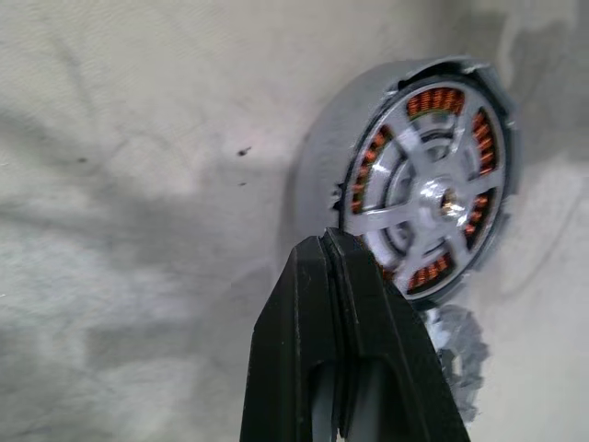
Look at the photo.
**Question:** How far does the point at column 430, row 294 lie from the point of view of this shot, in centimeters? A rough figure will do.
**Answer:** 15 centimeters

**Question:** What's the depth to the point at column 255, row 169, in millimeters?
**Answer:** 119 millimeters

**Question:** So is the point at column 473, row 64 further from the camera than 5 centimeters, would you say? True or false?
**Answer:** true

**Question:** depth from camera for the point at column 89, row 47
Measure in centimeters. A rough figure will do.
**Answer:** 9 centimeters

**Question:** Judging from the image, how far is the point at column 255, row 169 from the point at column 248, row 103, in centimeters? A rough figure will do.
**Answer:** 2 centimeters

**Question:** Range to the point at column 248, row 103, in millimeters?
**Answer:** 112 millimeters

